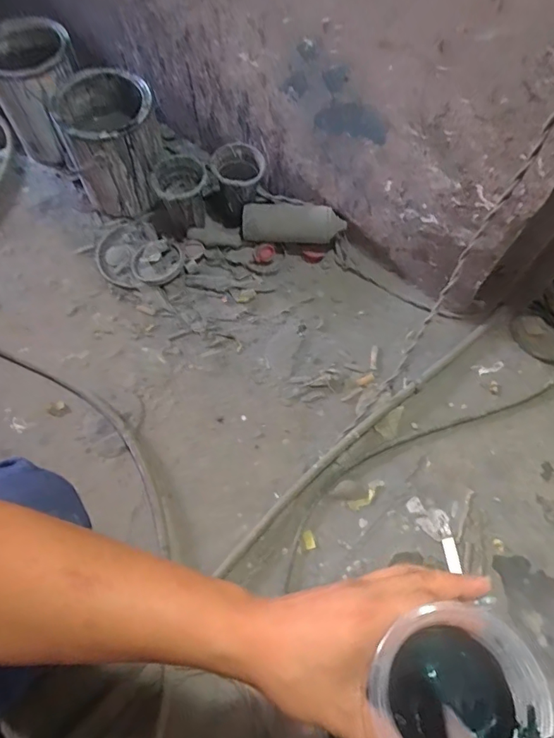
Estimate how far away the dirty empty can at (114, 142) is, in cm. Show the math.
Endpoints: (89, 68), (141, 216)
Real span ~ 27.8 cm
Span in the image = sqrt((141 - 89)**2 + (216 - 68)**2) = 157 px
Focal length ~ 480 px
Depth = focal length * real span / span in the image = 480 * 27.8 / 157 = 85.0 cm
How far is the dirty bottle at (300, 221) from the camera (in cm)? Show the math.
Endpoints: (242, 221), (346, 225)
Real span ~ 19.5 cm
Span in the image = sqrt((346 - 242)**2 + (225 - 221)**2) = 104 px
Depth = focal length * real span / span in the image = 480 * 19.5 / 104 = 90.0 cm
